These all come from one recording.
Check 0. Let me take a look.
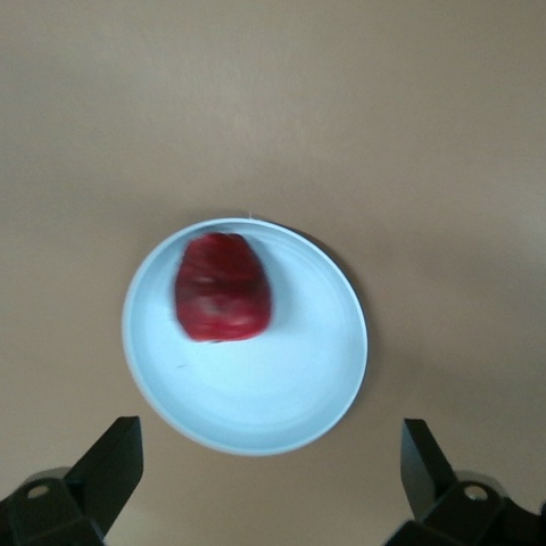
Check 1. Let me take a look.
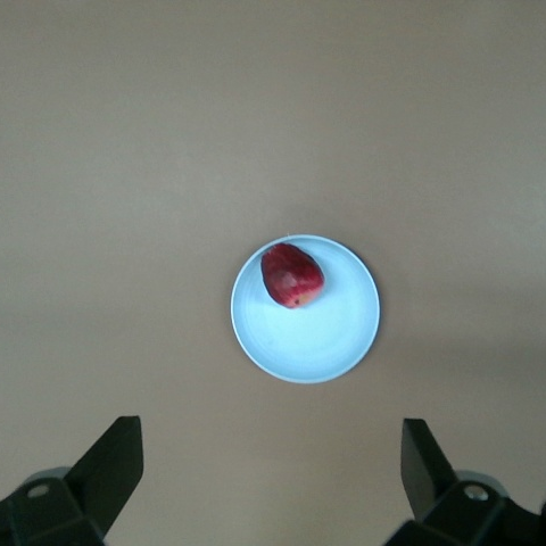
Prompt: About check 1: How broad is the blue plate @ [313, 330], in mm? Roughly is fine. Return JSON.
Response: {"answer_mm": 201}

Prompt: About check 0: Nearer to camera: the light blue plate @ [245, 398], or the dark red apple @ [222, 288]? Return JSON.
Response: {"answer": "dark red apple"}

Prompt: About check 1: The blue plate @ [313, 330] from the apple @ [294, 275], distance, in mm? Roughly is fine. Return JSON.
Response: {"answer_mm": 112}

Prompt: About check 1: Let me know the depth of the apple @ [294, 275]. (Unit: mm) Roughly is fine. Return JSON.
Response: {"answer_mm": 525}

